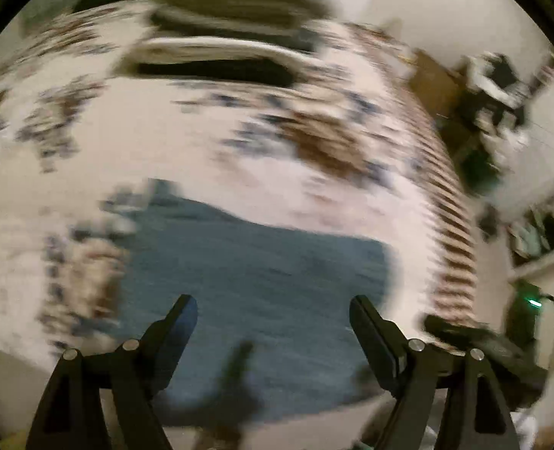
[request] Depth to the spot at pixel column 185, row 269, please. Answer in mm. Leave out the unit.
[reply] 238
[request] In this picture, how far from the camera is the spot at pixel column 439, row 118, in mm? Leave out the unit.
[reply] 1405
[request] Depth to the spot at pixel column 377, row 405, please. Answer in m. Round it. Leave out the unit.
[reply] 0.22
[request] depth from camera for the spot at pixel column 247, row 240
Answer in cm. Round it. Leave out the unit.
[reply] 27
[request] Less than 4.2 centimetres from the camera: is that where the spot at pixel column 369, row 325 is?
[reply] No.
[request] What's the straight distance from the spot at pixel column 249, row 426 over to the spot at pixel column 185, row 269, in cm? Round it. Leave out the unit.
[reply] 19
